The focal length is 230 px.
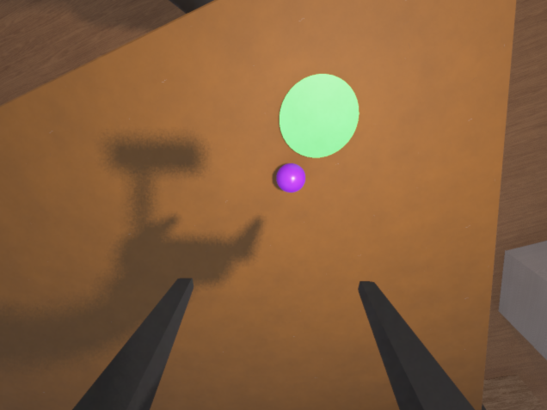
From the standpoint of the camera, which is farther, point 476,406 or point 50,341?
point 476,406

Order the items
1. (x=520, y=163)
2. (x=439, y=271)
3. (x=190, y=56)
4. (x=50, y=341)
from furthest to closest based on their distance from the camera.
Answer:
(x=520, y=163) → (x=50, y=341) → (x=439, y=271) → (x=190, y=56)

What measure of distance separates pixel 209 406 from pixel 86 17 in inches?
55.91

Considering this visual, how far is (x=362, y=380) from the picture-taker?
594 mm

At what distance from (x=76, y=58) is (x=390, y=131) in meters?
1.271

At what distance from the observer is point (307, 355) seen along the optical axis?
546mm

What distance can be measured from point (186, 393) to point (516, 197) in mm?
1737

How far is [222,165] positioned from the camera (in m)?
0.335

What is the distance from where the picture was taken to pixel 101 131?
0.313m

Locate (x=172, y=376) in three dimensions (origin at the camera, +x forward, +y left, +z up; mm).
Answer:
(588, 253, -428)

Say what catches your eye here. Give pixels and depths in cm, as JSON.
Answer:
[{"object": "coaster", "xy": [319, 115], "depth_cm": 30.0}, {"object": "ball", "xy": [291, 178], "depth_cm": 30.3}]

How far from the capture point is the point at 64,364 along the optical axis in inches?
22.29

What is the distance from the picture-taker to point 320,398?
25.05 inches

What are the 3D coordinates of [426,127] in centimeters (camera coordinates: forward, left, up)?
(31.0, -20.1, 10.2)

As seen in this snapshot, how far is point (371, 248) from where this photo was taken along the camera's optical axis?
1.322ft

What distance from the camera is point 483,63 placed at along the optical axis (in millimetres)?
277

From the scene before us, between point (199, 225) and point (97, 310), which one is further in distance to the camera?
point (97, 310)

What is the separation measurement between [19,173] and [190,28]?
325mm
